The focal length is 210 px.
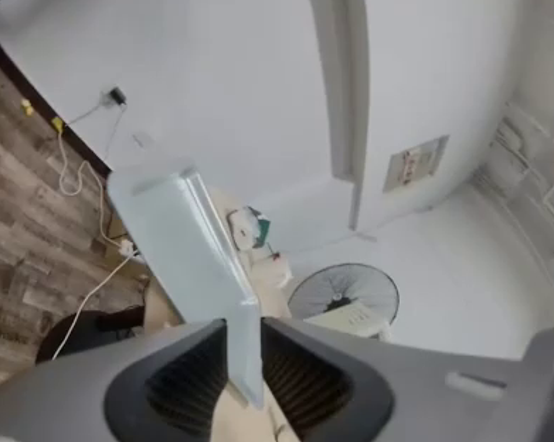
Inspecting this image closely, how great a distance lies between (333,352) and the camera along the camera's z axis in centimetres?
7.3

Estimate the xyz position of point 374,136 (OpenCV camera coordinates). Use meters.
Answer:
(0.554, -0.462, 1.123)

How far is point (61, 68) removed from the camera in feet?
1.579

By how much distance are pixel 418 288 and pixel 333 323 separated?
1.515 m

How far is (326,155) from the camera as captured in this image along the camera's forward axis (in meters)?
1.339

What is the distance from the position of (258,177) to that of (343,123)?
60.2 cm

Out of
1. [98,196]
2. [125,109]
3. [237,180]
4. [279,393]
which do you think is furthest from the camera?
[237,180]

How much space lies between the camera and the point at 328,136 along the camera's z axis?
122.3 centimetres

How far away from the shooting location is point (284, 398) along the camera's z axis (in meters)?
0.088

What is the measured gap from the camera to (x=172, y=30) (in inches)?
22.84

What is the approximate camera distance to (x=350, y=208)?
5.674 feet

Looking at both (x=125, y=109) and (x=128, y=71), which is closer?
(x=128, y=71)

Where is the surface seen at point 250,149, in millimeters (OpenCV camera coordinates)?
(-142, -397, 1137)

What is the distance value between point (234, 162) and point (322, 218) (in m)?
0.877

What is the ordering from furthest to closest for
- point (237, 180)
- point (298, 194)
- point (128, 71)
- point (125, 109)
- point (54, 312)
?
point (298, 194), point (237, 180), point (125, 109), point (128, 71), point (54, 312)

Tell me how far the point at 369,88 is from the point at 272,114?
0.477 m

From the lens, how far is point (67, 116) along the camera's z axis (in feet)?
2.072

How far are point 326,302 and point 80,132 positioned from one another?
173.1cm

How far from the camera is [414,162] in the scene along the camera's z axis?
1.460 metres

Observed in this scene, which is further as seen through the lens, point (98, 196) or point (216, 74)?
point (98, 196)

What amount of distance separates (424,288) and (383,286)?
2.041 ft

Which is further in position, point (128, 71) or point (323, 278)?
point (323, 278)

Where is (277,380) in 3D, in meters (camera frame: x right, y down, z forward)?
(0.003, 0.081, 0.095)
